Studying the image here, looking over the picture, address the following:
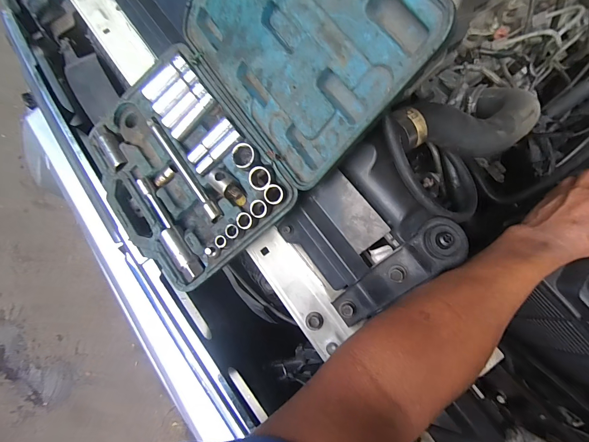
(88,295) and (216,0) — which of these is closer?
(216,0)

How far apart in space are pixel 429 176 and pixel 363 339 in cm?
18.3

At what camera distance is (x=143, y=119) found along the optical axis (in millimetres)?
351

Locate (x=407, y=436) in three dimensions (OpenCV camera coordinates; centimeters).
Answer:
(7.7, 14.7, 19.6)

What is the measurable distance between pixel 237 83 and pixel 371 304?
0.271 meters

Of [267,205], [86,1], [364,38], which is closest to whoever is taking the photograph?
[364,38]

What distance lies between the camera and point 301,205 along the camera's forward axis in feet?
1.047

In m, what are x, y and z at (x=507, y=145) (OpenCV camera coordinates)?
(0.254, -0.091, 0.343)

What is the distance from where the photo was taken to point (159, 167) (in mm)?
343

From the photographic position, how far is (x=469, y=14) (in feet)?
1.354

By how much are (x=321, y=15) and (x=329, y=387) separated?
0.277 m

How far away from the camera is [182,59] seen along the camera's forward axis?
0.336 metres

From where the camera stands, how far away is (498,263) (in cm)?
26.8

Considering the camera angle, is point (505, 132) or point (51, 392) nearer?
point (505, 132)

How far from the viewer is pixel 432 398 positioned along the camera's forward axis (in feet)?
0.681

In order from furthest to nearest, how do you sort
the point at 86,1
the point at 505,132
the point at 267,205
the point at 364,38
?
1. the point at 86,1
2. the point at 505,132
3. the point at 267,205
4. the point at 364,38

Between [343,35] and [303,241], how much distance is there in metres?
0.194

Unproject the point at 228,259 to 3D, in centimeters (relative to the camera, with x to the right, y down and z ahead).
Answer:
(-7.1, 4.1, 30.9)

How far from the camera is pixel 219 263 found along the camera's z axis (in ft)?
1.014

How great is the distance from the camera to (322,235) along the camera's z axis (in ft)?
1.021

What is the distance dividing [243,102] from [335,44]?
0.116 m

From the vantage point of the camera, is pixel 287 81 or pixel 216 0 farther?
pixel 216 0

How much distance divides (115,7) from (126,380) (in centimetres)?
126.5
